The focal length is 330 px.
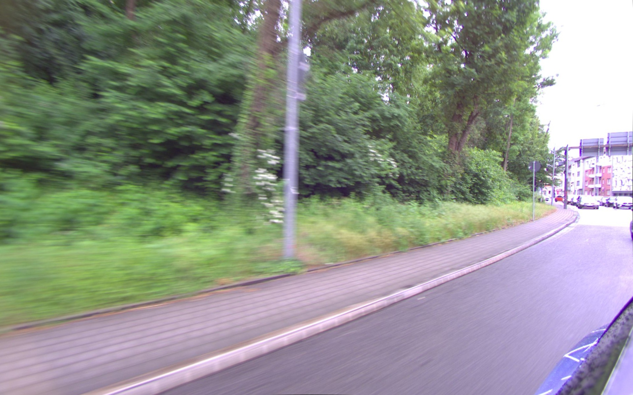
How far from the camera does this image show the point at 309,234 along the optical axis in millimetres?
6911

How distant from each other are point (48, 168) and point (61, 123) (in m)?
1.77

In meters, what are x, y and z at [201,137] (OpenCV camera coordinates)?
(-2.86, -1.39, 8.44)

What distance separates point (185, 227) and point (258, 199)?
1832 mm

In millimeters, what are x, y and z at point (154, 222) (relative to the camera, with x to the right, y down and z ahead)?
(-2990, 522, 6211)

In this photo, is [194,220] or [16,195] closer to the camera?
[16,195]

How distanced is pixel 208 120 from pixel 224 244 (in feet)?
14.2

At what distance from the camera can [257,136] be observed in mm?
7901

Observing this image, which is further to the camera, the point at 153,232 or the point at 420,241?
the point at 420,241

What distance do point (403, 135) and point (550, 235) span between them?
7270mm

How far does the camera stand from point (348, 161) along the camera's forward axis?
35.6 feet

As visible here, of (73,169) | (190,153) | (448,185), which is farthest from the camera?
(448,185)

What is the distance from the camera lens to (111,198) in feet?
26.0

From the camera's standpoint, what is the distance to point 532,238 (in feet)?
34.7

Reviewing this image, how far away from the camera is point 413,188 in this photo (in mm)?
16053

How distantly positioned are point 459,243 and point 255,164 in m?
6.01

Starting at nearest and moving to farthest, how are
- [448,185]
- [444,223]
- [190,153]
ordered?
[190,153], [444,223], [448,185]

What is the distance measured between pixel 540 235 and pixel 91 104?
14.5m

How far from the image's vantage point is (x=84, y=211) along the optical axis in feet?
18.7

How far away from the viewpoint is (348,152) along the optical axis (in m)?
11.5

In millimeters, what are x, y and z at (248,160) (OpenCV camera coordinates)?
(-1505, -768, 7720)

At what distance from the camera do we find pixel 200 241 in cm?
673

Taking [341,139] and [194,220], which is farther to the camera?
[341,139]
